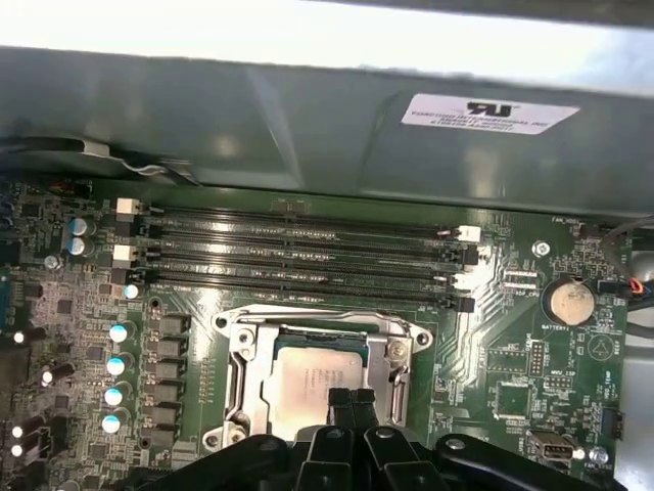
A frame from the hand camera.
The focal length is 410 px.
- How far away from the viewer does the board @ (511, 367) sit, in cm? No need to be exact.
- 19 cm.
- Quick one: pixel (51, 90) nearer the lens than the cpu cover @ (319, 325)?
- Yep.
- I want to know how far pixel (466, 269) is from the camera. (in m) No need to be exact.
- 0.17 m.
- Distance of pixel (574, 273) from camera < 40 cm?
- Yep.
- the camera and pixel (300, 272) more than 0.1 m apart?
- Yep.
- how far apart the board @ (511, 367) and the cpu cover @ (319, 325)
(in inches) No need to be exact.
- 4 in.
